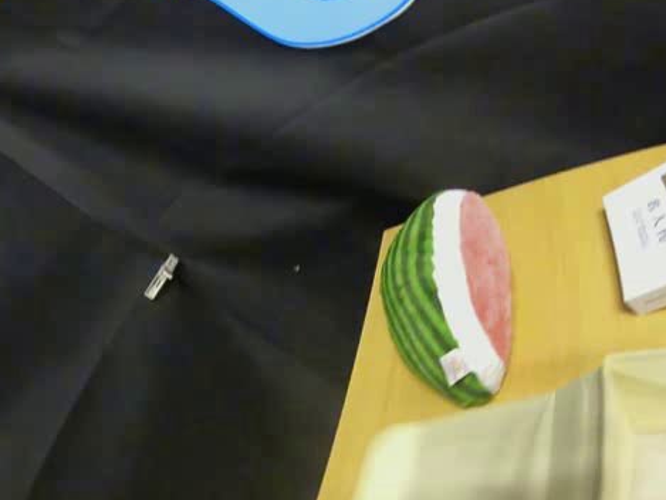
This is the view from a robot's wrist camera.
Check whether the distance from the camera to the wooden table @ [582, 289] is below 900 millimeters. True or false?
true
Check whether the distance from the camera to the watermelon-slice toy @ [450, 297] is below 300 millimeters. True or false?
false
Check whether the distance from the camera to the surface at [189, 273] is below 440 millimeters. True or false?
false
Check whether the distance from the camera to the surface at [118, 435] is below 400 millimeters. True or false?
false
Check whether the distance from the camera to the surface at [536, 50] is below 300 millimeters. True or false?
false
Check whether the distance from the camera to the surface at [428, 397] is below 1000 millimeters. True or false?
true
